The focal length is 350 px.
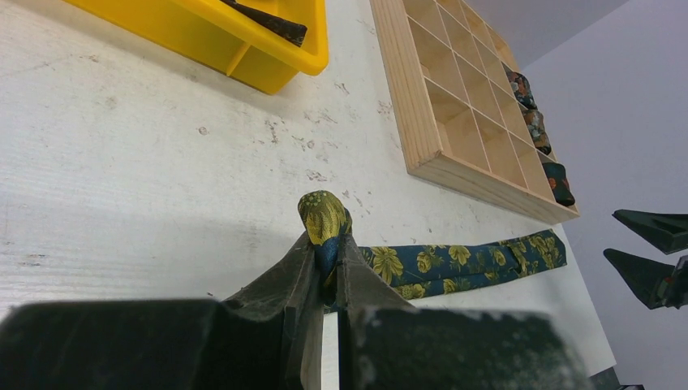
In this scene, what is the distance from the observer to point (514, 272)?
1.549 ft

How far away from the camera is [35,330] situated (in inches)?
1.27

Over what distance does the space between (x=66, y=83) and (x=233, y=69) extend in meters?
0.107

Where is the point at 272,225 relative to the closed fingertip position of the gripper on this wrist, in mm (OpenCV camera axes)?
(-47, 2, 113)

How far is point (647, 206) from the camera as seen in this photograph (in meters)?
0.661

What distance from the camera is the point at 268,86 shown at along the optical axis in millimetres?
302

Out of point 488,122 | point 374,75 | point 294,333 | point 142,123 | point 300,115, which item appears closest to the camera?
point 294,333

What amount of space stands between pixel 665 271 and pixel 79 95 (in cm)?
61.3

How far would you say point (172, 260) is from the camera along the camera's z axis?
0.207 metres

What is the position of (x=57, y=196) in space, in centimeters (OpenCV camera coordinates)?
(-15.0, -0.2, 18.2)

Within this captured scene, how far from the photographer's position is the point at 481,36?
74.1 centimetres

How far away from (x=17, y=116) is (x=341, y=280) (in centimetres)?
20.6

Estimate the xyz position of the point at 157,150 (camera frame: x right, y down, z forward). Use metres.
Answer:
(-0.120, -0.032, 0.227)

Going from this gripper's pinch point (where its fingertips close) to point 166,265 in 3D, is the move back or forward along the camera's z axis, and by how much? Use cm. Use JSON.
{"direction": "forward", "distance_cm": 5.5}

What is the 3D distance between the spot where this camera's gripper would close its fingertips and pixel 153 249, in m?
0.118

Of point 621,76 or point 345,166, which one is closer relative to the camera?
point 345,166

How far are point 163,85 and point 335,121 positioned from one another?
0.165 m

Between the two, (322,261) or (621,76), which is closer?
(322,261)

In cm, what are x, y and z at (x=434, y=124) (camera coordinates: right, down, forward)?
(10.4, -8.4, 39.4)

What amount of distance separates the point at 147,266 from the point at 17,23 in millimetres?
161

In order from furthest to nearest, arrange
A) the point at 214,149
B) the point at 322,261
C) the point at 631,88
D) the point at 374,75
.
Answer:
the point at 631,88 > the point at 374,75 > the point at 214,149 > the point at 322,261

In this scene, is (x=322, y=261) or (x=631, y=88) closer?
(x=322, y=261)

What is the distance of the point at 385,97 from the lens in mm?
449

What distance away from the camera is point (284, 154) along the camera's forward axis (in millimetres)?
297

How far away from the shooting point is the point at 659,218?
42.2 cm

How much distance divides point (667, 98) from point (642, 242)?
0.930 ft

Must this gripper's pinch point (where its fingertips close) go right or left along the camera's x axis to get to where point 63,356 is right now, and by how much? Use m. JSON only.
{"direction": "left", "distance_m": 0.020}
